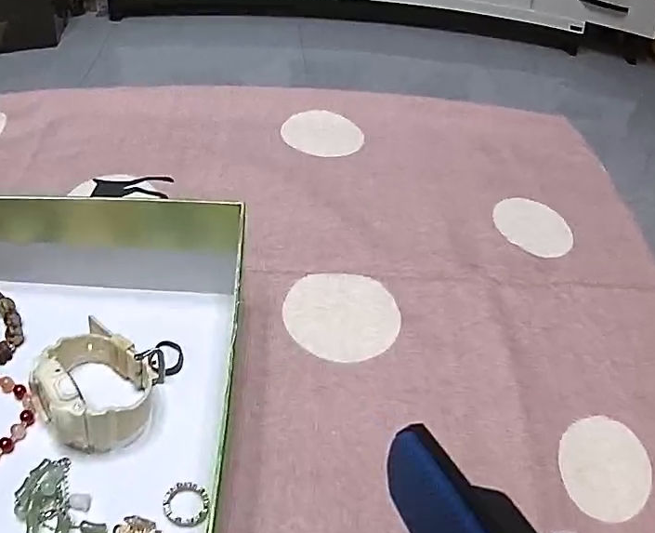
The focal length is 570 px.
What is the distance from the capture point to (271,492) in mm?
267

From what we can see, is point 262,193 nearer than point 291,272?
No

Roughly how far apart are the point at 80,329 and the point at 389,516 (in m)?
0.206

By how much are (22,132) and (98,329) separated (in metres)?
0.267

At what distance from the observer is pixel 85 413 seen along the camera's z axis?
0.790ft

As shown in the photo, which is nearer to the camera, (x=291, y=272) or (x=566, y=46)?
(x=291, y=272)

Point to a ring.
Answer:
(189,503)

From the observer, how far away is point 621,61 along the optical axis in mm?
2001

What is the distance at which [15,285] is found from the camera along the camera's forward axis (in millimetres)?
328

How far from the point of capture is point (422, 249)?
404 millimetres

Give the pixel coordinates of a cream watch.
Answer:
(92, 397)

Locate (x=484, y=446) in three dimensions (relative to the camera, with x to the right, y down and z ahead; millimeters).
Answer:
(92, 97, 301)

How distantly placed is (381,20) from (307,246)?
1660mm

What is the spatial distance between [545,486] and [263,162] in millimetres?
316

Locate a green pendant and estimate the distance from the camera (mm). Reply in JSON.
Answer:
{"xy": [44, 508], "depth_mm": 229}

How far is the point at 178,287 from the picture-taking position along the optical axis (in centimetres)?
34.1

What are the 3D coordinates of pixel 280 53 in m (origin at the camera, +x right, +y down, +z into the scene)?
(-0.115, -0.623, 1.607)

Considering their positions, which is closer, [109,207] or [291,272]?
[109,207]

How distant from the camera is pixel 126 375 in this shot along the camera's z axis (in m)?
0.292

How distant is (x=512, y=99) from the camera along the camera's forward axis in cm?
158.5
